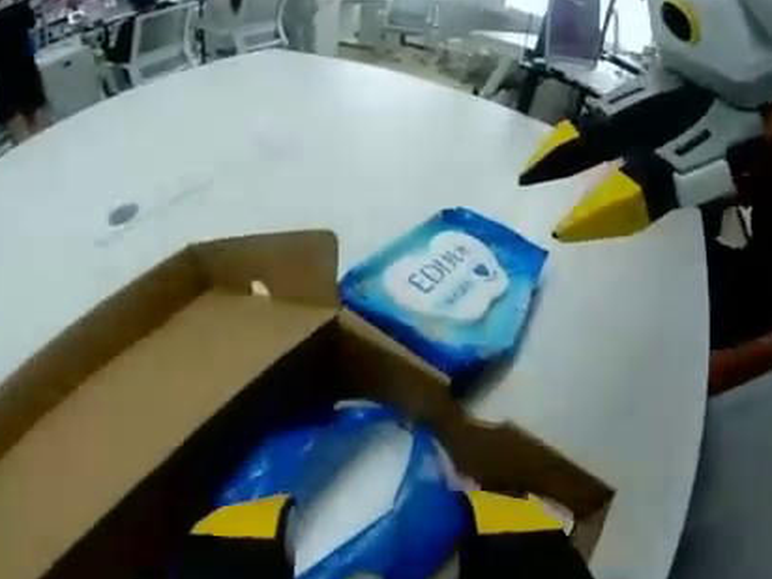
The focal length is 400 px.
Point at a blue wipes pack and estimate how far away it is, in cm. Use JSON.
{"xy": [448, 289], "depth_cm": 27.6}
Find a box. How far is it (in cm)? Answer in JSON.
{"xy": [103, 446], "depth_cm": 14.8}
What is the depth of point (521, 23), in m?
3.212
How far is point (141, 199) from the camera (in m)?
0.387
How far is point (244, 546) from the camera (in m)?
0.073
